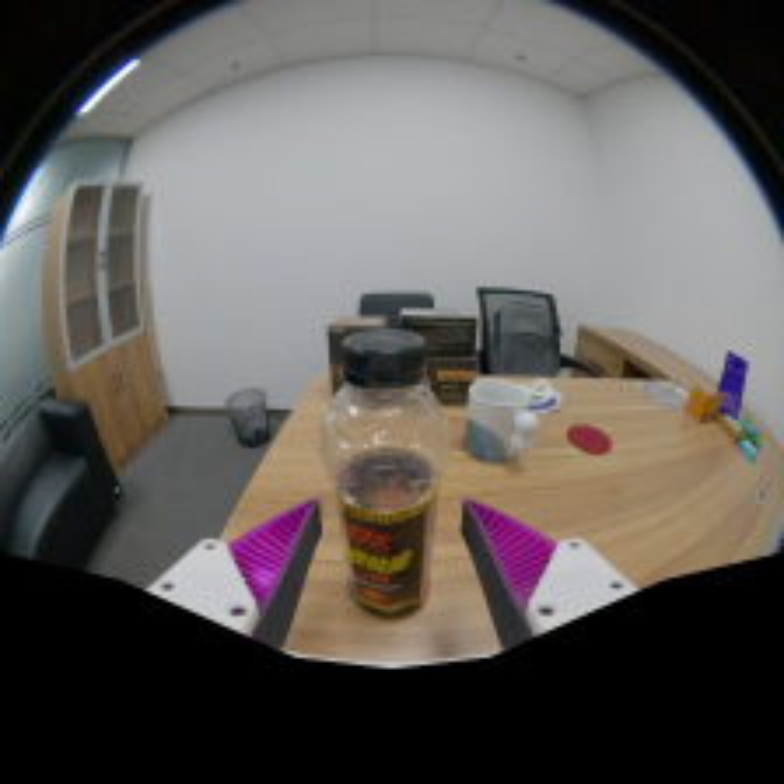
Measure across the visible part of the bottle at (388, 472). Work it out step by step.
True size ≈ 5.9 cm
Endpoints: (327, 472), (442, 472)
Size in the image = 442 − 327 = 115 px
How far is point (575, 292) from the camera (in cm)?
166.2
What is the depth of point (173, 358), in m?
1.80
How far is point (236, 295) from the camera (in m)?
1.66
